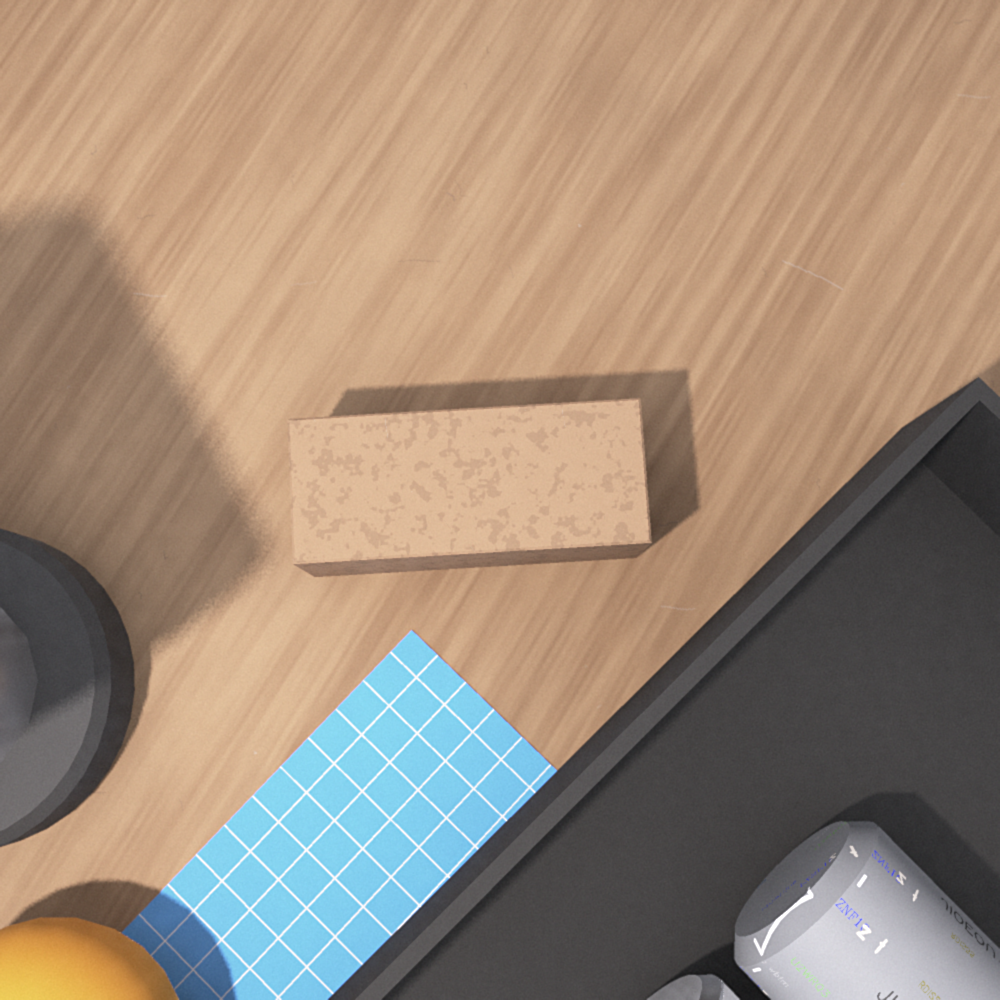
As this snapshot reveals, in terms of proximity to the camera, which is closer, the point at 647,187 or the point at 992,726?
the point at 992,726

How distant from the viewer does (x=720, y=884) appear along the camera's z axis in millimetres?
432

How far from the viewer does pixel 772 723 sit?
43.9 cm

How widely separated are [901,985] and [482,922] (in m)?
0.14

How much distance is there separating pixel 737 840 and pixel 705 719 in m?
0.04

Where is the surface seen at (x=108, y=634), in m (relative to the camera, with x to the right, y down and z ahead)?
(-0.127, 0.044, 0.421)

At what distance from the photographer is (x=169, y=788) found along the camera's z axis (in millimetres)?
441

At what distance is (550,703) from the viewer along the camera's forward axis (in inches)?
17.49

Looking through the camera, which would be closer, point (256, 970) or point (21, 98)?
point (256, 970)

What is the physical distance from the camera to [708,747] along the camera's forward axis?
43.8 centimetres

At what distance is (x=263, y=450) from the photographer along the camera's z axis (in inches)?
18.01

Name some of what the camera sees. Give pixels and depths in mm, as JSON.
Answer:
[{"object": "box", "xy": [468, 488], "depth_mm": 405}]

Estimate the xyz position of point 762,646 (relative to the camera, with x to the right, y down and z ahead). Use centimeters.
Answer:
(9.0, 5.0, 44.3)

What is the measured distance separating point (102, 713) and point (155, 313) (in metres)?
0.14

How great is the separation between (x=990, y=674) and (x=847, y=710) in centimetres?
5.1

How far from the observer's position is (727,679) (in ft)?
1.45

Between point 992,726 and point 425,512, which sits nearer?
point 425,512

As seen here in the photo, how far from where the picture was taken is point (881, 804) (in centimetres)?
43.5
